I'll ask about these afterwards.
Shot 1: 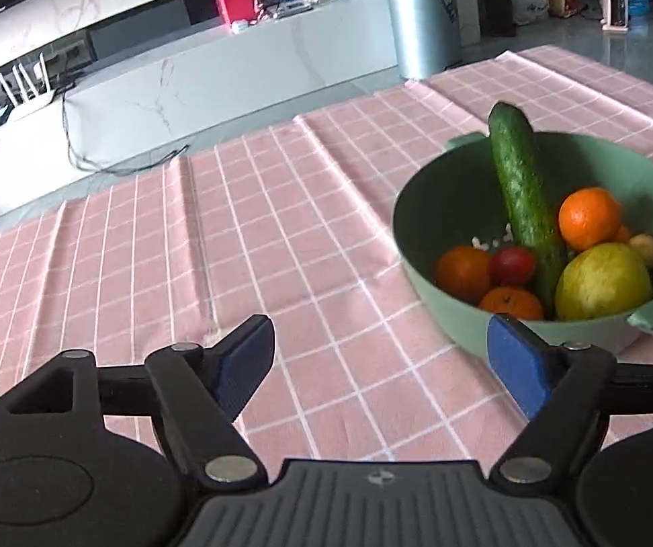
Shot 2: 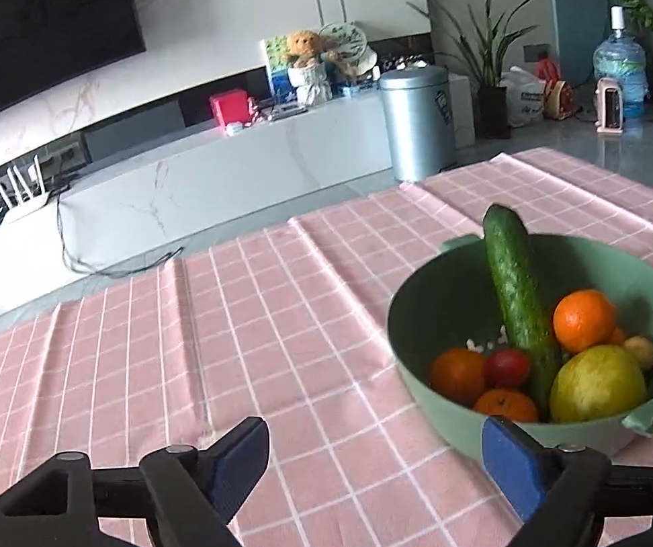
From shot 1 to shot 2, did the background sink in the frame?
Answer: yes
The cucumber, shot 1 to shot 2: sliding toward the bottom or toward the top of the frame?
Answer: toward the bottom
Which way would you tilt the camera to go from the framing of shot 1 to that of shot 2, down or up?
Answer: up
